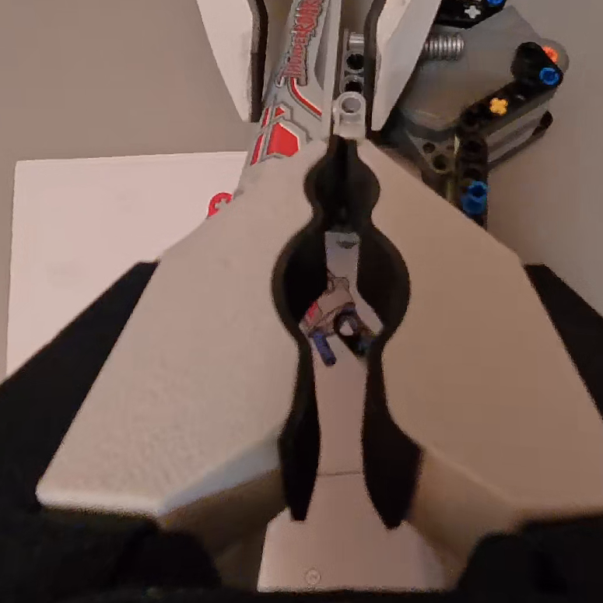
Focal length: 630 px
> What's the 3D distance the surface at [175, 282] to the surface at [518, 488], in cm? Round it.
5 cm
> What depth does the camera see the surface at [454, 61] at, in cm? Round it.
16 cm
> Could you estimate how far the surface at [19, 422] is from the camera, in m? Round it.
0.08 m
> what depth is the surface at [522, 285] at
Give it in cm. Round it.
9 cm
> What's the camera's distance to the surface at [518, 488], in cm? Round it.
7 cm
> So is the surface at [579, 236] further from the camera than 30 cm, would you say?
no
